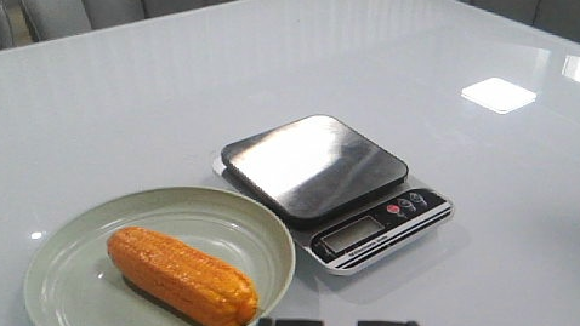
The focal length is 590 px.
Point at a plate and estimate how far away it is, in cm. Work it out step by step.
Location: (84, 306)
Edges: (25, 295), (294, 260)
Apparent size = √((294 − 25)² + (295 − 260)²) = 271 px
Physical size ≈ 19.2 cm
Depth = focal length × physical size ÷ apparent size = 590 × 19.2 ÷ 271 = 41.8 cm
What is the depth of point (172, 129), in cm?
67.2
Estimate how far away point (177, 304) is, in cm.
42.5
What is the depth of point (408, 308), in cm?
46.6
